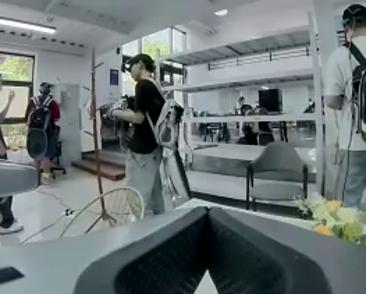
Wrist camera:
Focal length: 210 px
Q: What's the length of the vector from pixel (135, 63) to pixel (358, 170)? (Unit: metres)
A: ~1.722 metres.
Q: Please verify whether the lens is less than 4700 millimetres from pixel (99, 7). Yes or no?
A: Yes.
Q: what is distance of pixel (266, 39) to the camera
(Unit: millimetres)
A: ~1906 millimetres.
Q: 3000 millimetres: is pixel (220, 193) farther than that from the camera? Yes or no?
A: No.
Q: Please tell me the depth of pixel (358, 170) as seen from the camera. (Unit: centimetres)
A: ~99.7 centimetres.
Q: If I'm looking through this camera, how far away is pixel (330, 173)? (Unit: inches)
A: ~72.1 inches.
